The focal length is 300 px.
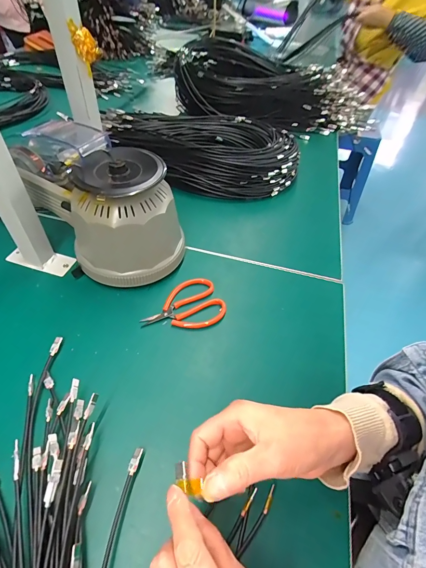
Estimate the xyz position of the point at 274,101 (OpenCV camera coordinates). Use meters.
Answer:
(0.166, -0.491, 0.821)

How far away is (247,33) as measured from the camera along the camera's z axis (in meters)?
1.434

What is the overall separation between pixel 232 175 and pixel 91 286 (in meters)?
0.338

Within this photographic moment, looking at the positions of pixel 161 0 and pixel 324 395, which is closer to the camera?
pixel 324 395

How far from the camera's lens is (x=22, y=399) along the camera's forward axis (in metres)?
0.332

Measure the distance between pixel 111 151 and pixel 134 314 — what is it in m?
0.223

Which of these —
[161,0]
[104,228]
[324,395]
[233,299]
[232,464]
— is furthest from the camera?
[161,0]

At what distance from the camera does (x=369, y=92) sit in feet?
4.453

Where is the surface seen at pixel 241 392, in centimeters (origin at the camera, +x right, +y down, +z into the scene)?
(3.4, 12.8, 36.0)

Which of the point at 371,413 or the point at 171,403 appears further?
the point at 171,403

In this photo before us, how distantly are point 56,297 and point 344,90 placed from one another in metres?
0.905

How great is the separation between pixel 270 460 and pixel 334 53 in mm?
1904

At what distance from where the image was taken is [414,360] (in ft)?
1.045

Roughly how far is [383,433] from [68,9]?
23.32 inches

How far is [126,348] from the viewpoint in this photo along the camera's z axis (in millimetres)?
382

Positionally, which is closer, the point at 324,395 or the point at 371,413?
the point at 371,413

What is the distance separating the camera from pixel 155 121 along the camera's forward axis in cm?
74.1

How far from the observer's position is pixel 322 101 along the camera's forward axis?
0.834 metres

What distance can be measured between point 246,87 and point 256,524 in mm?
890

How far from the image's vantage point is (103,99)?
918 millimetres

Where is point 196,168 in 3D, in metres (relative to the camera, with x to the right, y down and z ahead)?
(-0.032, -0.225, 0.593)

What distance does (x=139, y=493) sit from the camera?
0.940 feet

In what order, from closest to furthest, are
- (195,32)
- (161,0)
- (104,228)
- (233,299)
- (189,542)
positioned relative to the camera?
(189,542) → (104,228) → (233,299) → (195,32) → (161,0)
